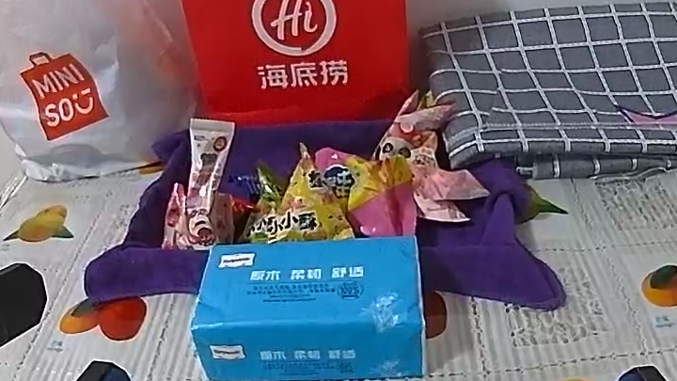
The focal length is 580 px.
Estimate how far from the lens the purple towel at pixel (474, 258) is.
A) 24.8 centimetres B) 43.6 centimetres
B

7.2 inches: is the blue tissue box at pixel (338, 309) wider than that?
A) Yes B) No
B

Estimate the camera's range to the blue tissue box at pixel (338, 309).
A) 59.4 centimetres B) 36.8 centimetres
B

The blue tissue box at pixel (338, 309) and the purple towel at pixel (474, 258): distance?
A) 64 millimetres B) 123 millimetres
B

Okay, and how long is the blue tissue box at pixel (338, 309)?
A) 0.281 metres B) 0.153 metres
B

